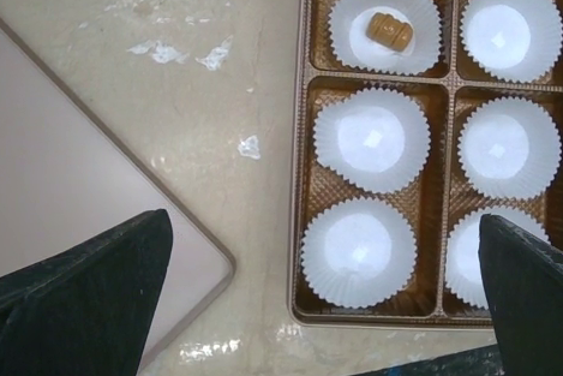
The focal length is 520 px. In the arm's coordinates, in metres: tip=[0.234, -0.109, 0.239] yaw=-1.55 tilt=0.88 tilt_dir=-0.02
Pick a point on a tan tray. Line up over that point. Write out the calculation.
Tan tray: pixel (456, 87)
Where the gripper would land: (318, 185)
Gap right in the picture ≈ 0.089 m
Gap up in the picture ≈ 0.065 m
Picture right, in the arm's axes = (cos(yaw), sin(yaw)) = (cos(-1.55), sin(-1.55)) = (0.021, -1.000)
Picture up, in the arm's axes = (-sin(yaw), cos(yaw)) = (1.000, 0.021)
Move = gap right · picture right + gap up · picture up = 0.089 · (0.021, -1.000) + 0.065 · (1.000, 0.021) = (0.067, -0.088) m
New position = tip + move = (0.234, -0.109) + (0.067, -0.088) = (0.301, -0.197) m
Distance to move = √(0.067² + (-0.088)²) = 0.111 m
Lined up before the move (within 0.02 m)? 0.111 ≥ 0.02, so no
